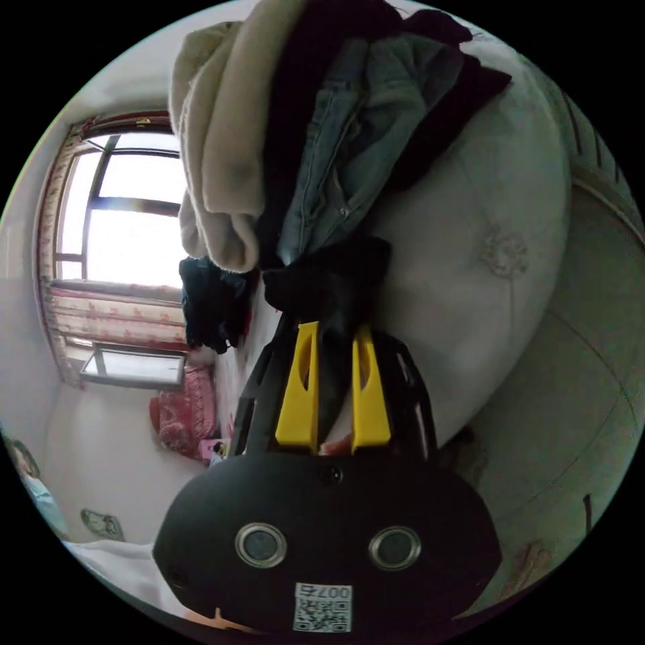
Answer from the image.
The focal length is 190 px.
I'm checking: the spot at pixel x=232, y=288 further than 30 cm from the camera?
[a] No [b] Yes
[b] Yes
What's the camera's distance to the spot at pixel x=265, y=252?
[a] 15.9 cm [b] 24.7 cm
[b] 24.7 cm
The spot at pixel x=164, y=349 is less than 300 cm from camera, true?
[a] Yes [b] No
[a] Yes
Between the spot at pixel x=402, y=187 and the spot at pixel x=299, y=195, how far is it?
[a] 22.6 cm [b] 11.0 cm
[b] 11.0 cm
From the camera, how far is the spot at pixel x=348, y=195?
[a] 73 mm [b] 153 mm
[b] 153 mm
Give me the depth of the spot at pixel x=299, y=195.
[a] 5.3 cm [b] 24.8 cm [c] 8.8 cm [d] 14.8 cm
[d] 14.8 cm
